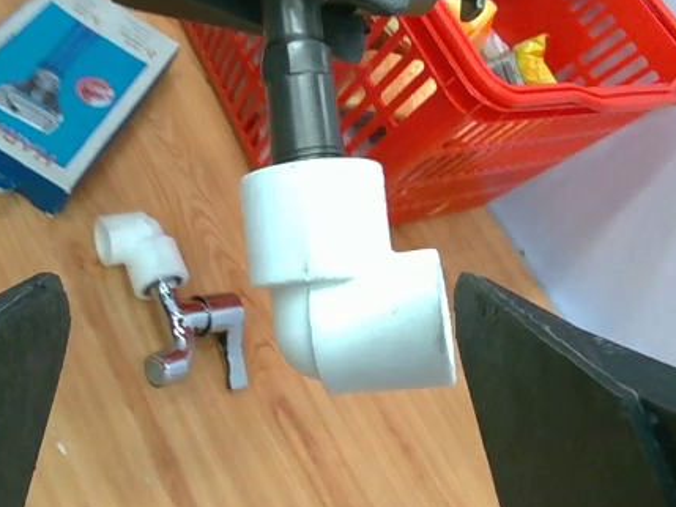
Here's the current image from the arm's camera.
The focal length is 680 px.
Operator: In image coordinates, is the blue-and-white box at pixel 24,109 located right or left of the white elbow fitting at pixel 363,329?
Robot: Left
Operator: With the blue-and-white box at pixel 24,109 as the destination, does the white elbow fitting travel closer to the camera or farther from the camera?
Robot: Farther
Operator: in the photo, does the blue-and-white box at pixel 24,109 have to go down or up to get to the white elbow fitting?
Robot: Down
